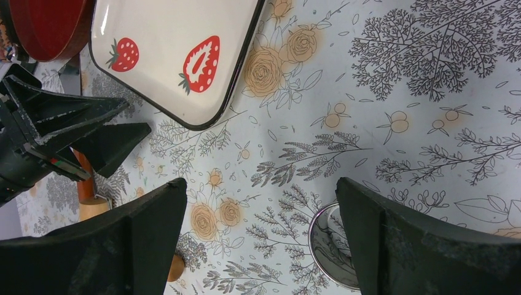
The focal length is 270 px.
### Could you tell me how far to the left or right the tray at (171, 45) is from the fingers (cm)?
Left: 10.1 cm

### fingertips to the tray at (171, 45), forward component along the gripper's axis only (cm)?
19.4 cm

